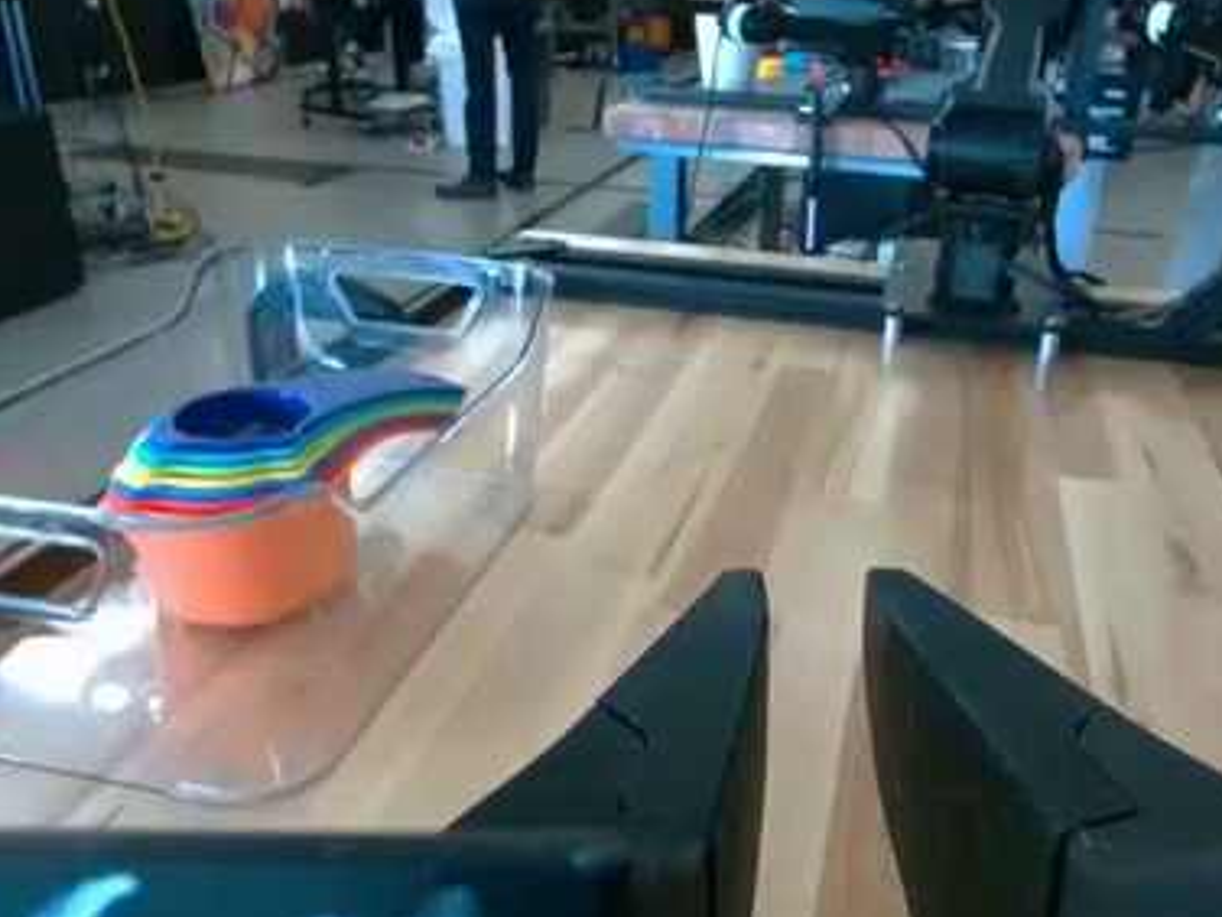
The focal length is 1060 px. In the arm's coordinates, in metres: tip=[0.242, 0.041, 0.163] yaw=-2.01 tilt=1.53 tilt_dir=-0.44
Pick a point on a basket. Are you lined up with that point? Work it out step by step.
Basket: at (47, 658)
Where the gripper would land if lowered vertically: below the picture
Offset right in the picture: about -0.256 m
Offset up in the picture: about 0.227 m
Picture right, in the arm's axes = (cos(yaw), sin(yaw)) = (cos(-2.01), sin(-2.01)) = (-0.425, -0.905)
Picture up, in the arm's axes = (-sin(yaw), cos(yaw)) = (0.905, -0.425)
Move = offset right * picture right + offset up * picture up = -0.256 * (-0.425, -0.905) + 0.227 * (0.905, -0.425) = (0.314, 0.135) m
Goal = tip + move = (0.242, 0.041) + (0.314, 0.135) = (0.556, 0.176) m
Length of the move = sqrt(0.314^2 + 0.135^2) = 0.342 m
Lined up (within 0.02 m)? 0.342 >= 0.02, so no
